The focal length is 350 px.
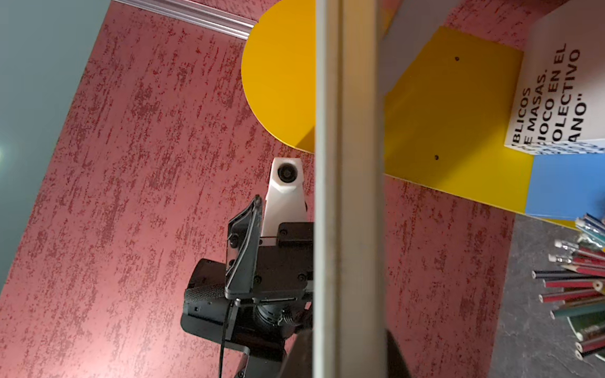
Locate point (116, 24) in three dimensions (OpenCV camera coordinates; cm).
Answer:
(-40.0, -33.6, 78.3)

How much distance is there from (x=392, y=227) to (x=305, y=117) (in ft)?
1.33

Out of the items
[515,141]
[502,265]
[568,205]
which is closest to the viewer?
[568,205]

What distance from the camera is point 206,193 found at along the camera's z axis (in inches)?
30.24

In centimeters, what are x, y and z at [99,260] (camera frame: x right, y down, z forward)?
(-39.6, 12.7, 76.6)

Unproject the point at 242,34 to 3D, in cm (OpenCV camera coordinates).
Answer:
(-12.9, -31.7, 76.5)

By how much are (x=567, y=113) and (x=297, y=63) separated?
1.011ft

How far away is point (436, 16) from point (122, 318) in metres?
0.82

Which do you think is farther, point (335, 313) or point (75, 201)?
point (75, 201)

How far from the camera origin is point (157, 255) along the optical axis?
30.13 inches

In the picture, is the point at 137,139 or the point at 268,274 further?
the point at 137,139

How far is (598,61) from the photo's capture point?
293 millimetres

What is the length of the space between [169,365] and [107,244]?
0.829 feet

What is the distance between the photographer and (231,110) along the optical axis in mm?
774

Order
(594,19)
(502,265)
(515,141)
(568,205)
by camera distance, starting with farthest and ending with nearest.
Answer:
1. (502,265)
2. (515,141)
3. (568,205)
4. (594,19)

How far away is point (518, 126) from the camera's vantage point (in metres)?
0.41

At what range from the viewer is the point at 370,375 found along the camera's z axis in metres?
0.06

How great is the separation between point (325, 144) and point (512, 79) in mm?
486

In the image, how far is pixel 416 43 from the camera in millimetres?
98

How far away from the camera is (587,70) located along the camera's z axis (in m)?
0.30

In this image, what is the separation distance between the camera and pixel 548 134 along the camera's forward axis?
1.149 feet

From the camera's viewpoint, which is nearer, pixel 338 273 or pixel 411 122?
pixel 338 273

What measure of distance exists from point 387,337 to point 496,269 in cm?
79.6
